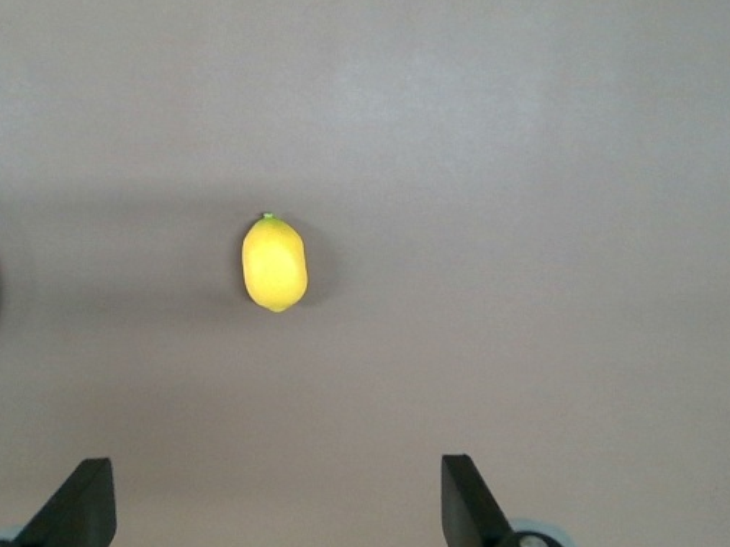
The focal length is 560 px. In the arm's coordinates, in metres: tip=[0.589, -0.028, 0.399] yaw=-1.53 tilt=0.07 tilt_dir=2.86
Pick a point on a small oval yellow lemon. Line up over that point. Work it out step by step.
Small oval yellow lemon: pixel (272, 245)
Where the gripper would land: (309, 249)
Gap right in the picture ~ -0.032 m
Gap up in the picture ~ 0.012 m
Picture right, in the arm's axes = (cos(yaw), sin(yaw)) = (cos(-1.53), sin(-1.53)) = (0.041, -0.999)
Picture up, in the arm's axes = (-sin(yaw), cos(yaw)) = (0.999, 0.041)
Move = gap right * picture right + gap up * picture up = -0.032 * (0.041, -0.999) + 0.012 * (0.999, 0.041) = (0.011, 0.032) m
New position = tip + move = (0.589, -0.028) + (0.011, 0.032) = (0.600, 0.004) m
Length of the move = sqrt(0.011**2 + 0.032**2) = 0.034 m
Lined up to begin with (within 0.02 m)? 0.034 >= 0.02, so no
